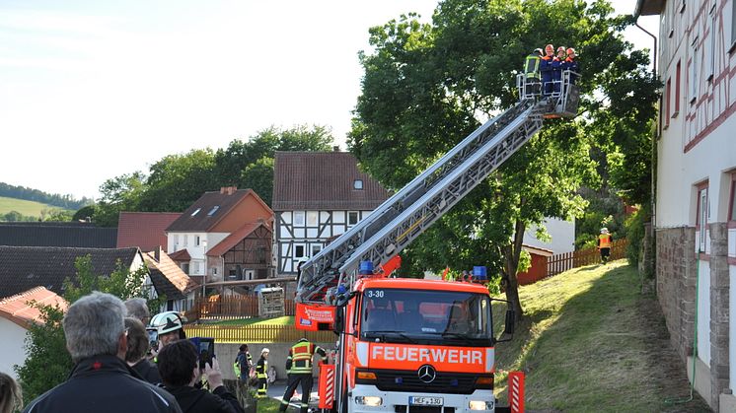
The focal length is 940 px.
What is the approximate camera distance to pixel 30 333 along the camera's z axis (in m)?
17.5

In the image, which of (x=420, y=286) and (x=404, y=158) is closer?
(x=420, y=286)

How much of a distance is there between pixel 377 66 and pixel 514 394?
14724 mm

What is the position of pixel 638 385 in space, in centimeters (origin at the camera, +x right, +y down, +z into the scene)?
(455, 301, 1570)

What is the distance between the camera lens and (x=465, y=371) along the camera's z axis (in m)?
12.2

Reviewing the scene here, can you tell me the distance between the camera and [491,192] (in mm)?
24906

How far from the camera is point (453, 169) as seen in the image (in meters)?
20.1

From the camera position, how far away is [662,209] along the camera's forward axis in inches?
836

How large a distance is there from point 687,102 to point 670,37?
13.3 feet

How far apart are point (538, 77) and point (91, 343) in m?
17.5

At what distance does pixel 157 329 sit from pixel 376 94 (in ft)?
59.9

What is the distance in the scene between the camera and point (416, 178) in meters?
19.7

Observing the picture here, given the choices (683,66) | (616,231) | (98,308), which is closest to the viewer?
(98,308)

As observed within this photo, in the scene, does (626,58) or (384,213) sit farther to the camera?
(626,58)

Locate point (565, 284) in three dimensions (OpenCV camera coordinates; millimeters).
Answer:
(6508, 2564, 30766)

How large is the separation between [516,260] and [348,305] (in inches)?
551

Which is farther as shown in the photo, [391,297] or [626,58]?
[626,58]

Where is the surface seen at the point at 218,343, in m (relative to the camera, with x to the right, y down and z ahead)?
(-5.64, 5.17, 35.28)

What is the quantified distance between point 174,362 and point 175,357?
0.09 ft

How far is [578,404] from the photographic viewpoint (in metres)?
16.0

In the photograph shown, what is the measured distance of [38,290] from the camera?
3419 centimetres

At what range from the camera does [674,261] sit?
18.3 meters

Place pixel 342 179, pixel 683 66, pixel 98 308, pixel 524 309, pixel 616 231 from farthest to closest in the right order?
pixel 342 179
pixel 616 231
pixel 524 309
pixel 683 66
pixel 98 308
